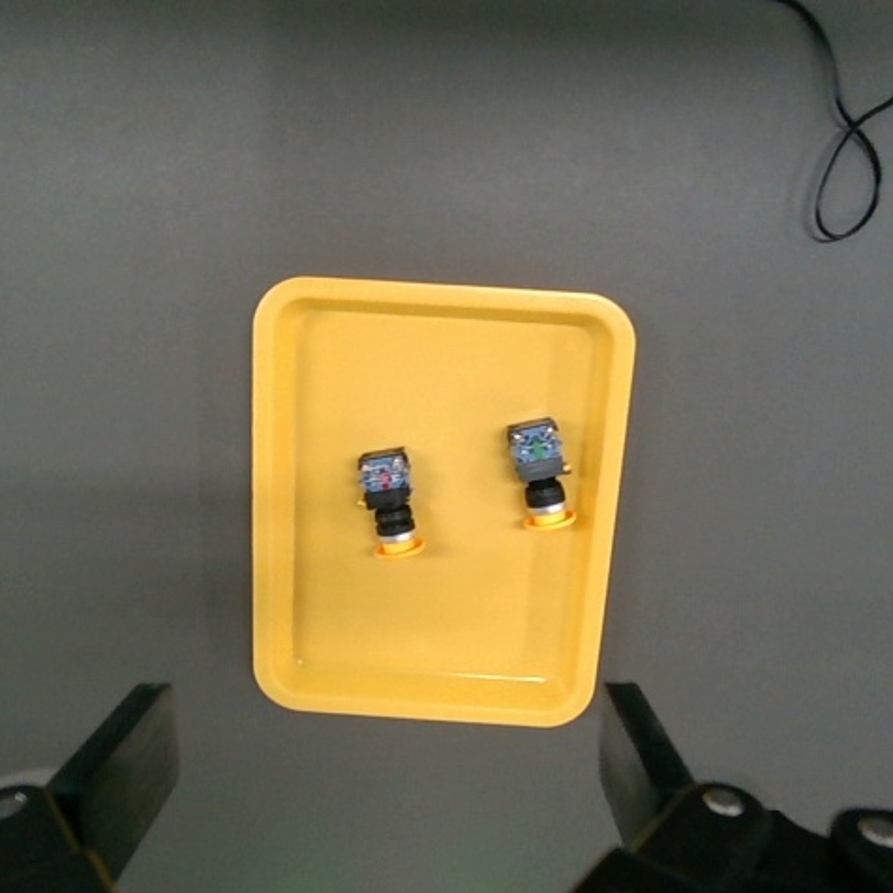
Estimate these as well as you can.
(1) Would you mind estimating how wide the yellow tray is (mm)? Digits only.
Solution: 262
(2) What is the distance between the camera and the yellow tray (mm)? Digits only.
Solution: 579
